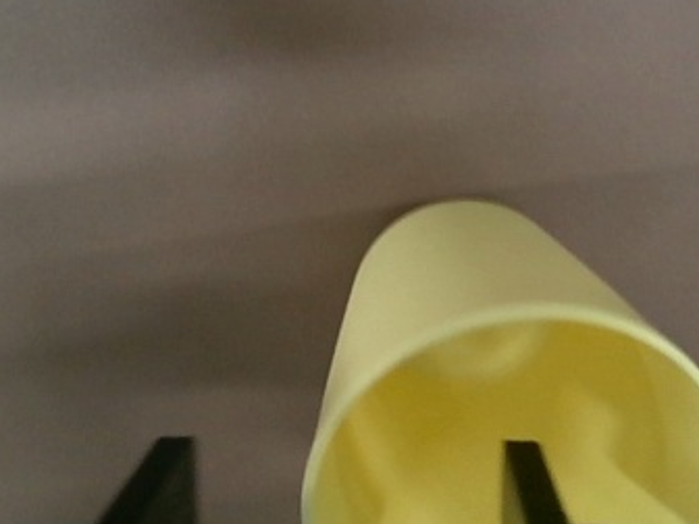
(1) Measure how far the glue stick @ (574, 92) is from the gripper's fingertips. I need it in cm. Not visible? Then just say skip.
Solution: skip
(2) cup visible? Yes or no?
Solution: Yes
